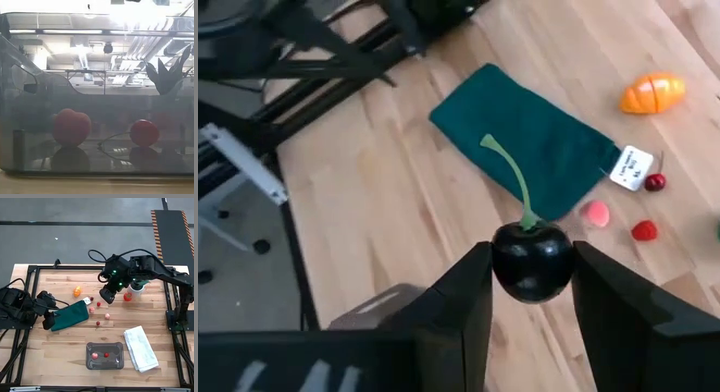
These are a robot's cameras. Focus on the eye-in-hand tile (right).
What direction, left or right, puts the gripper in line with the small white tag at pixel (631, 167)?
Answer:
right
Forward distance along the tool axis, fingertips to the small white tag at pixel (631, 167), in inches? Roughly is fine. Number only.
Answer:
12
